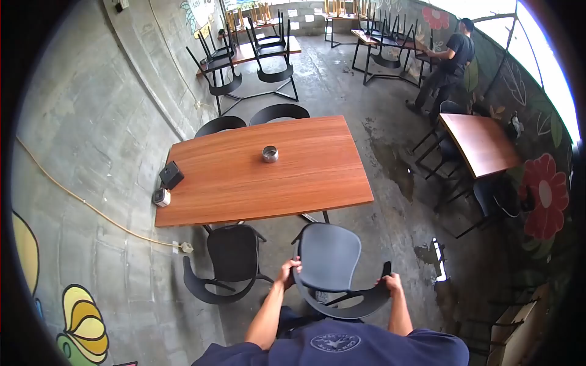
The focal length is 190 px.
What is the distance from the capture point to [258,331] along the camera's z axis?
1.339ft

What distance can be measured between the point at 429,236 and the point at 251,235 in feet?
5.233

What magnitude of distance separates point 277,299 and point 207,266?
42.84 inches

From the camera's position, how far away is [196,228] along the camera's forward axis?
1.282m

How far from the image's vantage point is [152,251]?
75.6cm

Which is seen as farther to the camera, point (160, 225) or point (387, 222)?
point (387, 222)

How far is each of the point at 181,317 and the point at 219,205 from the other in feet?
2.528

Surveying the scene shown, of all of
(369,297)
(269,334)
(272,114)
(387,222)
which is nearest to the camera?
(269,334)

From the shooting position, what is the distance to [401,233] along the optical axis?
1.460 m

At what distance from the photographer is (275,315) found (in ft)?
1.594

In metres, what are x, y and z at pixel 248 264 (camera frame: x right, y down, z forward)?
(-0.288, 0.451, 1.001)

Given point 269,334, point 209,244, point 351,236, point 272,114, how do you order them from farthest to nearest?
point 272,114, point 209,244, point 351,236, point 269,334

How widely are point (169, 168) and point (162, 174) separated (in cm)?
6.2

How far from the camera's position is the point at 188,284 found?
70.5cm

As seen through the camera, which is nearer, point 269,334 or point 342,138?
point 269,334

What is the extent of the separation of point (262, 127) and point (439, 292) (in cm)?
203.7

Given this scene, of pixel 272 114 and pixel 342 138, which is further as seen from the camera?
pixel 272 114

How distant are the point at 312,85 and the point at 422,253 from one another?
8.272ft

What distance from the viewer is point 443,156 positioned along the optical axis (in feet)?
4.462

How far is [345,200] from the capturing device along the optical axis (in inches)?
33.79

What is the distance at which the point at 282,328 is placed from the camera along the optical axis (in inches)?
20.60

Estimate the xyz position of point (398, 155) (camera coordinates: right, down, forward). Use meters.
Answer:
(1.096, -0.344, 1.825)

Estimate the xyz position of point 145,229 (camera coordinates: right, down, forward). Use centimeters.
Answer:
(-84.2, 23.6, 76.4)
